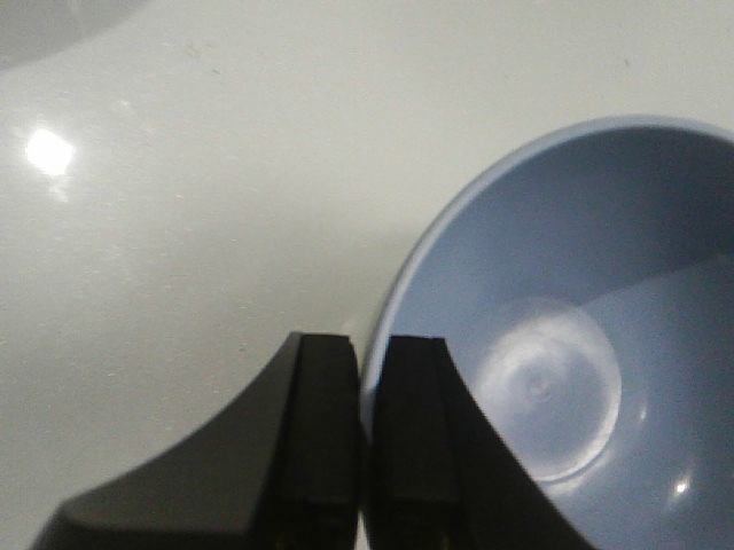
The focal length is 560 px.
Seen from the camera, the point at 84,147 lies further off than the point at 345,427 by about 7.5 in.
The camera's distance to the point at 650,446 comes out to 6.6 in.
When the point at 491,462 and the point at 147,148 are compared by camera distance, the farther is the point at 147,148.
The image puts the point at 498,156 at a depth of 12.3 in.
